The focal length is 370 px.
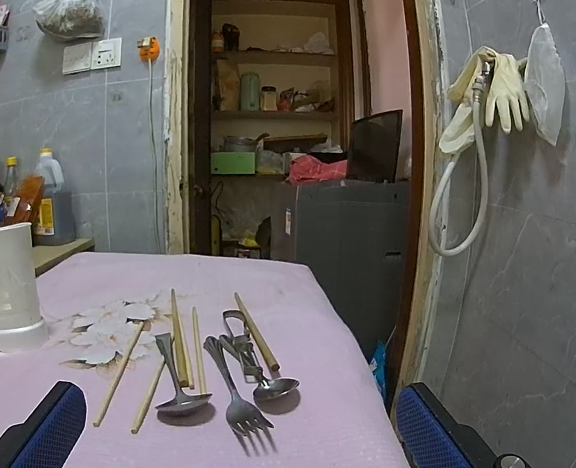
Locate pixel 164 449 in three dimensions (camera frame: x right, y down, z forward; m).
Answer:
(-0.077, 0.137, 0.199)

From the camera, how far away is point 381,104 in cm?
178.5

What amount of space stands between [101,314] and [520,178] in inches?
35.69

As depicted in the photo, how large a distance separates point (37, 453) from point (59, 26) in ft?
3.367

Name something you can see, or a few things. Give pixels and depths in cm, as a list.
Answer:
- doorway (302, 87): 219.9 cm
- fork (242, 406): 25.4 cm
- ladle-like spoon (182, 400): 25.6 cm

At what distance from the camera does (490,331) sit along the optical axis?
859mm

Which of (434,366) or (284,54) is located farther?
(284,54)

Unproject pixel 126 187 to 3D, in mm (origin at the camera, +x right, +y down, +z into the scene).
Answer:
(-414, -129, 893)

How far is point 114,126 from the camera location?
2.826 ft

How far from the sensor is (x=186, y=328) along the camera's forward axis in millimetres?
388

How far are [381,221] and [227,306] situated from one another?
1.032 metres

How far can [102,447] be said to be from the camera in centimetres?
19.0

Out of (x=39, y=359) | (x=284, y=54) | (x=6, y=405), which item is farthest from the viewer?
(x=284, y=54)

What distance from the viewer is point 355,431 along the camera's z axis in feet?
0.758

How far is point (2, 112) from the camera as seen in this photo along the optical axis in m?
0.802

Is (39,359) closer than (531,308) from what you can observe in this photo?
Yes

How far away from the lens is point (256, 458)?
0.199m

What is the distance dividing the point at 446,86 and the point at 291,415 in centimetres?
99.4
